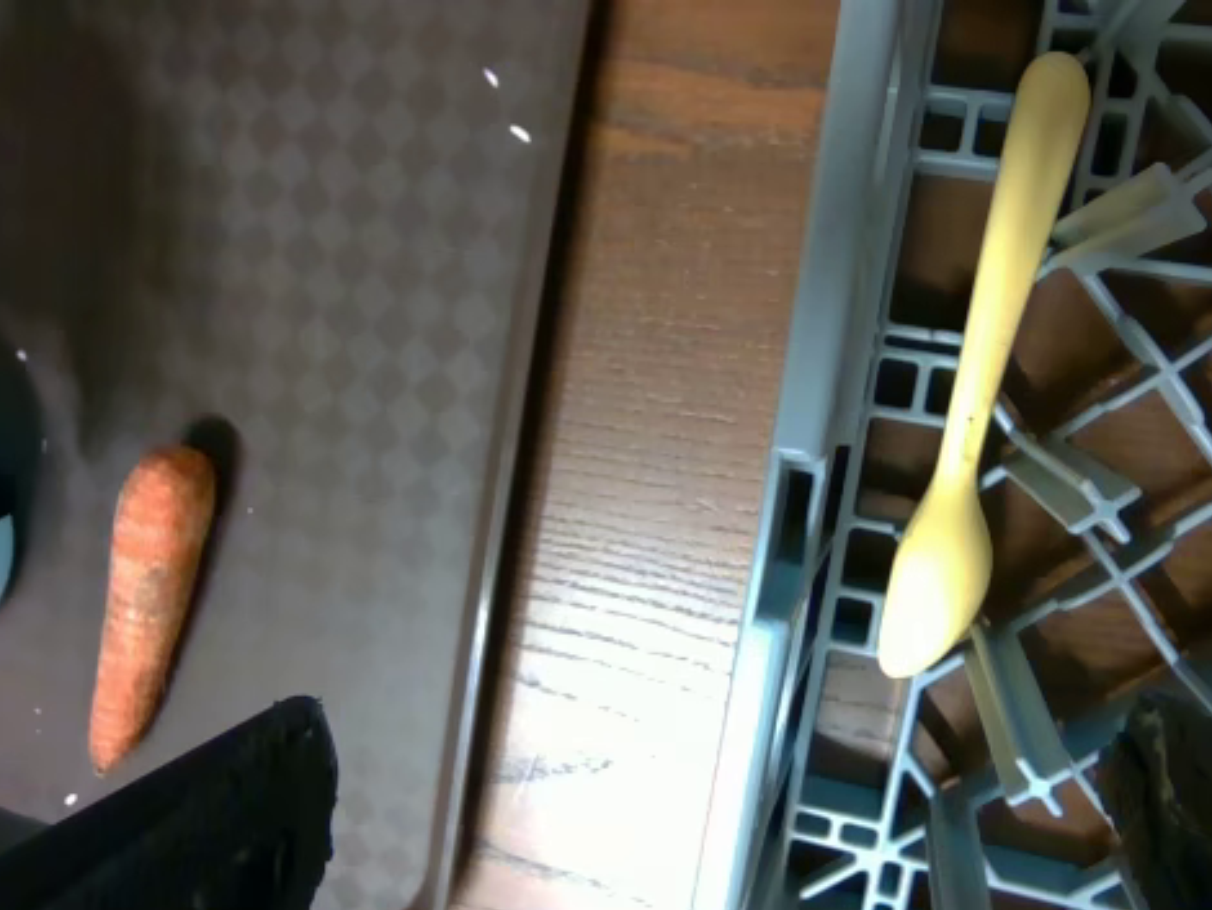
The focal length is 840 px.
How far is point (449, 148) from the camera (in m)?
0.253
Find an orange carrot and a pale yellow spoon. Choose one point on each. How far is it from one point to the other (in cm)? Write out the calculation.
Orange carrot: at (163, 511), depth ≈ 26.3 cm
Pale yellow spoon: at (942, 558), depth ≈ 20.9 cm
Difference across the image ≈ 23.1 cm
Depth difference = 26.3 − 20.9 = 5.4 cm
Distance = √(difference across the image² + depth difference²) = √(23.1² + 5.4²) = 23.7 cm
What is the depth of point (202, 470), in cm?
27.1
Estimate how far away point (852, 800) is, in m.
0.247
